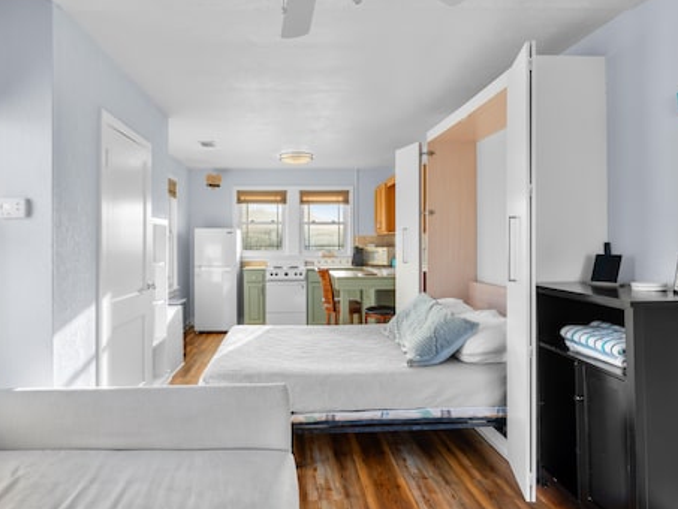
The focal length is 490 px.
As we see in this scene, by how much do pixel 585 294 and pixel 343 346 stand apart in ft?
5.66

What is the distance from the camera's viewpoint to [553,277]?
259 centimetres

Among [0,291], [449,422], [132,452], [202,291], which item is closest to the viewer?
[132,452]

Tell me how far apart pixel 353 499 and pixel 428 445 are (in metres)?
0.87

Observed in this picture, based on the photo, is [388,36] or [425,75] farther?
[425,75]

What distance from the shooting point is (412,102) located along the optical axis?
4.18 m

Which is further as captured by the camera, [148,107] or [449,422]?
[148,107]

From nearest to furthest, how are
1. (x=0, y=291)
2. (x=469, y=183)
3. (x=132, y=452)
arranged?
(x=132, y=452)
(x=0, y=291)
(x=469, y=183)

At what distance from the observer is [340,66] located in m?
3.32

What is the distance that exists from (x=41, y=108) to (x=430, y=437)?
9.76 feet

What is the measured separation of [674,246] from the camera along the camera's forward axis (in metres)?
2.34

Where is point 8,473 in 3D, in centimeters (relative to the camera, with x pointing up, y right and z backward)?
(-75, -112, -155)

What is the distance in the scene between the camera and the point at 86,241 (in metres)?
2.64

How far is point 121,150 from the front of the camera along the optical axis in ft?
10.5

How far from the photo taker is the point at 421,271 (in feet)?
13.8

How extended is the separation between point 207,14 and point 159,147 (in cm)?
189

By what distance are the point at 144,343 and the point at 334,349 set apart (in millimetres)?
1473

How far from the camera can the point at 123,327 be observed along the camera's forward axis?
3181 millimetres

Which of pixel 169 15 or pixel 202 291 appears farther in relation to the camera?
pixel 202 291

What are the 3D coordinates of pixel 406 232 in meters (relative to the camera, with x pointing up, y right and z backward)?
(0.19, 0.58, -4.40)

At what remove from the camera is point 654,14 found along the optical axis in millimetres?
2454

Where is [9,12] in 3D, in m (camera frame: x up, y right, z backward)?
(1.19, -1.62, -2.27)

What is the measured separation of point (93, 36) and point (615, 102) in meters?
2.88
